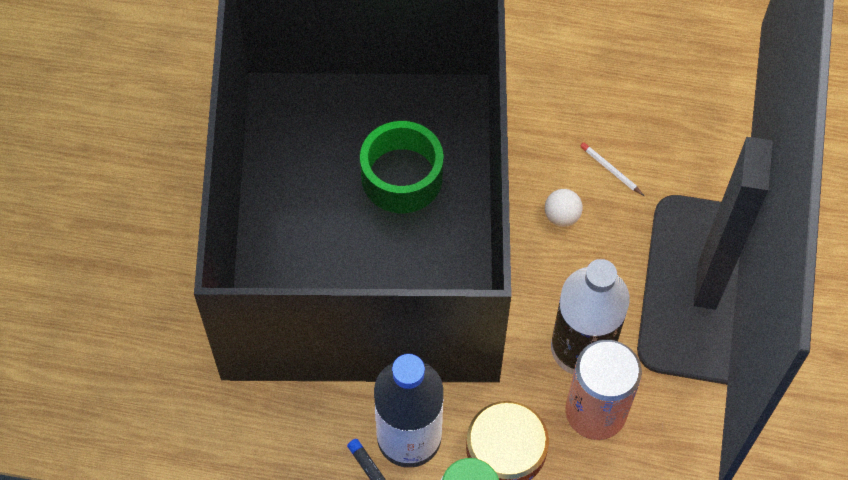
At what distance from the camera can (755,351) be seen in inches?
51.54

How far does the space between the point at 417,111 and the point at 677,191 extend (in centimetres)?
31.7

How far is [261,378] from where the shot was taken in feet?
5.194

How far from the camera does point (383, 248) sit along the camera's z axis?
5.445ft

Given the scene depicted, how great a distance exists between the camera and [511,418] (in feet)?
5.034

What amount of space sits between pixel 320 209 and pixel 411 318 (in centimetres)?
28.6

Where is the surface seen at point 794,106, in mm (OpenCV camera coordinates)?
(330, -119, 1316)

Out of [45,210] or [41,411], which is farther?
[45,210]

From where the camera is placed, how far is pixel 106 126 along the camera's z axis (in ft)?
5.691

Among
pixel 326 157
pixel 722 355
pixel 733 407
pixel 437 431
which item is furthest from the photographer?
pixel 326 157

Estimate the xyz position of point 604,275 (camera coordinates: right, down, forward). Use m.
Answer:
(0.176, 0.035, 1.444)

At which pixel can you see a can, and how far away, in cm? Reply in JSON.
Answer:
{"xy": [602, 389], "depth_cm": 145.7}

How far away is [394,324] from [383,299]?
59 mm

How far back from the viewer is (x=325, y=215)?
167.9 centimetres

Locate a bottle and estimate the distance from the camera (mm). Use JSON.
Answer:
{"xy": [408, 411], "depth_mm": 1419}

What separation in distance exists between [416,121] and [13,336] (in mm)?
518

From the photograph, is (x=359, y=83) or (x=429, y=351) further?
(x=359, y=83)

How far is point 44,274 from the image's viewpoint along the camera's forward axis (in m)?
1.646

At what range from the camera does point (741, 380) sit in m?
1.363
